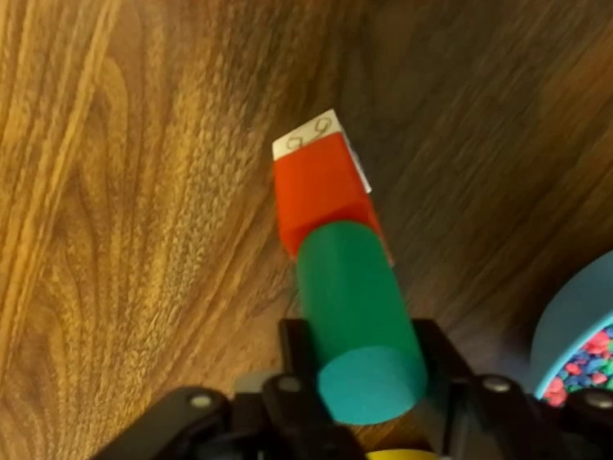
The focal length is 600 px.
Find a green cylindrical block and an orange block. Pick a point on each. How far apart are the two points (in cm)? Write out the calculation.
Green cylindrical block: at (353, 305), depth ~ 15.0 cm
Orange block: at (320, 190), depth ~ 19.9 cm
Offset across the image ~ 3.7 cm
Depth offset = 19.9 - 15.0 = 4.9 cm
Total distance = sqrt(offset across the image**2 + depth offset**2) = sqrt(3.7**2 + 4.9**2) = 6.1 cm
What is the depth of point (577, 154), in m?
0.270
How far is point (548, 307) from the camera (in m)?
0.307
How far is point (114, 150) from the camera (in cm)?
26.9
